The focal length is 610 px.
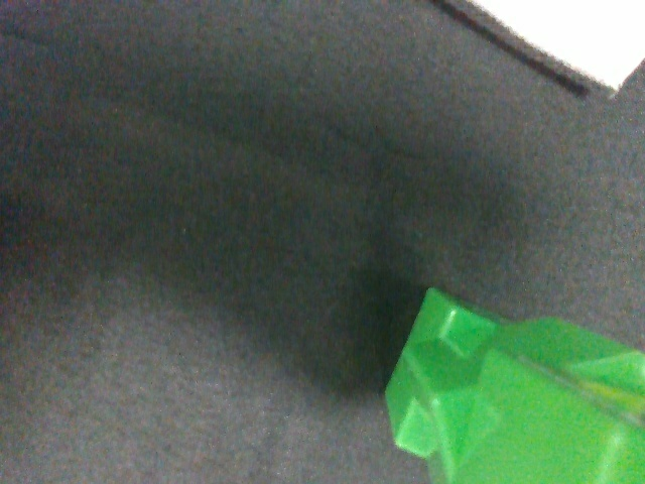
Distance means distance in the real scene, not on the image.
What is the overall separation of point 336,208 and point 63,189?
72 millimetres

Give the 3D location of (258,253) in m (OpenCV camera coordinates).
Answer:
(-0.017, 0.003, 0.162)

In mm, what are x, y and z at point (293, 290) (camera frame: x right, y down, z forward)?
(-8, 13, 162)

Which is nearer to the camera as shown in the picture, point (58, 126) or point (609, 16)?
point (609, 16)

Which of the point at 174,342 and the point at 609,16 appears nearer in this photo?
the point at 609,16

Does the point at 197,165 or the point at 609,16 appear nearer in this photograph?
the point at 609,16

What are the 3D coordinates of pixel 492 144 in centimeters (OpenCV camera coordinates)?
(4.4, -2.6, 16.0)

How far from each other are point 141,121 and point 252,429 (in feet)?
0.283

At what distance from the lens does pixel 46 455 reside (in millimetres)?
164

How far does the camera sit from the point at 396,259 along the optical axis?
16.1 centimetres

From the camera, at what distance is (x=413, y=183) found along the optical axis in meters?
0.160

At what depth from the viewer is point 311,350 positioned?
162mm

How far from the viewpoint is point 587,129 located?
0.522 feet

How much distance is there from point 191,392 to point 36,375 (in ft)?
0.136

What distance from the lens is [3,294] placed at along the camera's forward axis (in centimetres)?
16.4

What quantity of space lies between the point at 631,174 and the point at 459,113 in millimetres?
47

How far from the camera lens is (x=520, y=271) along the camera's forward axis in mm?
160

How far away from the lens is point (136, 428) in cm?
16.3

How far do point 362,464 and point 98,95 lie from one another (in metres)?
0.119

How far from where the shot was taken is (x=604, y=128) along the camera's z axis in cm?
15.9
